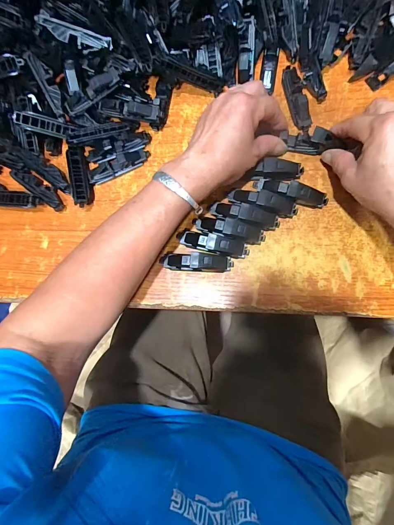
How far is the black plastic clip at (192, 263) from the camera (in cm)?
33.2
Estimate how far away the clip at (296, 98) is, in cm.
34.8
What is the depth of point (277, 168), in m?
0.327
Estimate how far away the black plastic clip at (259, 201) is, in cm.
33.1
